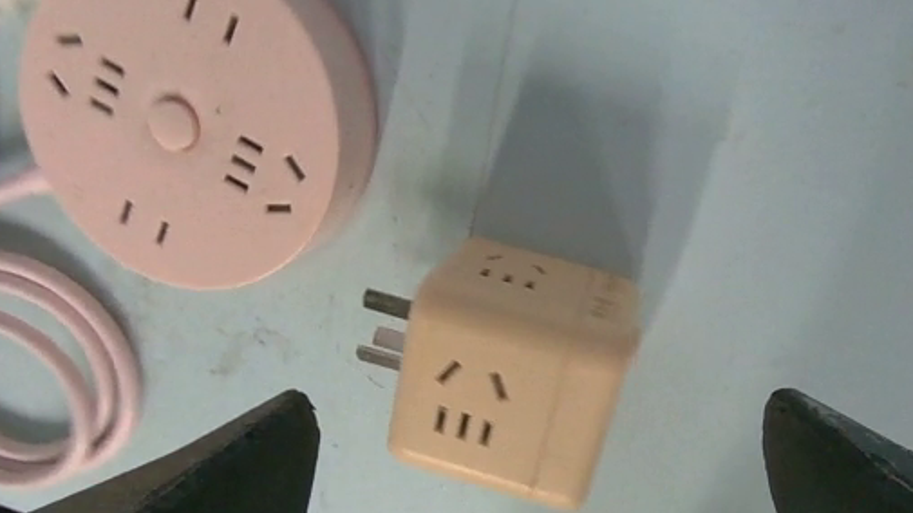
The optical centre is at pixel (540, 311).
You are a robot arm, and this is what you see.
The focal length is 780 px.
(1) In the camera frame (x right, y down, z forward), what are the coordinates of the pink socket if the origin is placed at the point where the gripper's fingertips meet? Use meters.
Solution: (-0.097, -0.069, 0.072)
